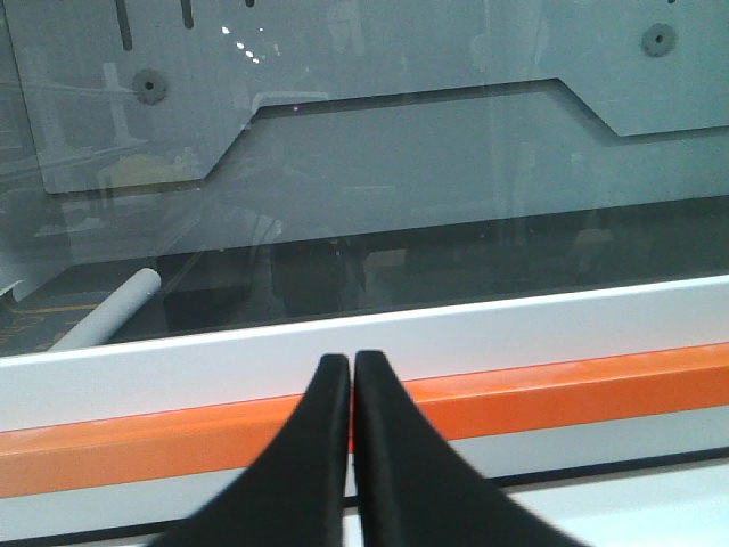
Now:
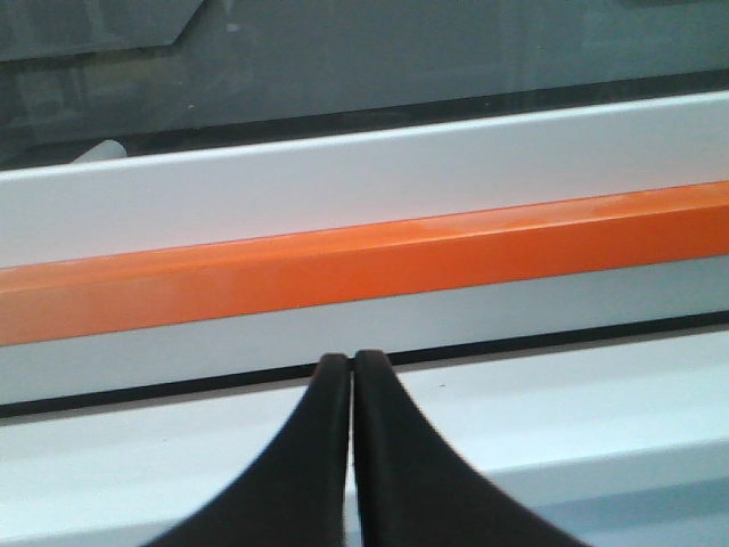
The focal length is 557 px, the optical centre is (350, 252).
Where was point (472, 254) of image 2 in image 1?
[458, 412]
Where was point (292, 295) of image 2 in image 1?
hidden
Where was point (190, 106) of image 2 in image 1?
[214, 228]
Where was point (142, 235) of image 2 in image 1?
[204, 392]
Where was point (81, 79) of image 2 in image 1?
[118, 204]
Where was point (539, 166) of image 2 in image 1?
[509, 341]
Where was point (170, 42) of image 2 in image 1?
[202, 177]
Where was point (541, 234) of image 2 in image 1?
[512, 397]
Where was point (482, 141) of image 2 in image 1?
[465, 323]
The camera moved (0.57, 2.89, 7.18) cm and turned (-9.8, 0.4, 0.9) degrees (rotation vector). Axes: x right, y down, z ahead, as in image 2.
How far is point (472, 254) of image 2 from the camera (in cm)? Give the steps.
In image 1: (458, 412)
Lens distortion: small
With the camera's turn undone = (458, 412) rotated by (9.8, -0.4, -0.9) degrees = (452, 311)
Shift in y = 311 − 254 = 57 px
Pixels from centre = 311 − 252 = 59 px
Depth = (focal length × move down − pixels from centre × move ahead) ÷ shift = (557 × 2.89 − 59 × 7.18) ÷ 57 = (1609.73 − 423.62) ÷ 57 = 1186.11 ÷ 57 = 20.8 cm
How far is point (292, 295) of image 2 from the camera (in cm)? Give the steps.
In image 1: hidden, so can't triangulate
Depth by eye ≈ 20.7 cm
